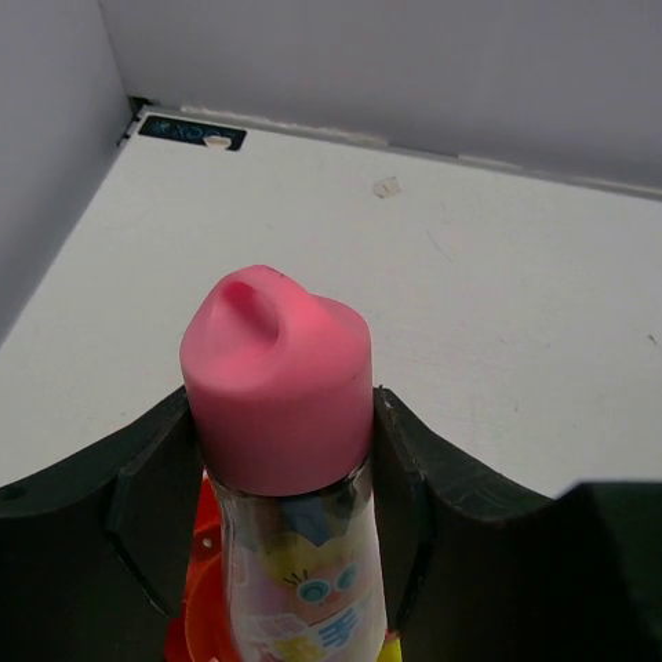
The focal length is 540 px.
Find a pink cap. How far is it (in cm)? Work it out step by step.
Pixel: (273, 352)
Edge pixels: (185, 381), (371, 381)
Apparent size = 371 - 185 = 186 px
Actual size ≈ 4.2 cm
Depth = focal length · actual size / apparent size = 540 · 4.2 / 186 = 12.2 cm
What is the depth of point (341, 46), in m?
0.504
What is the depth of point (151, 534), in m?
0.094
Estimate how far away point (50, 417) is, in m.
0.394
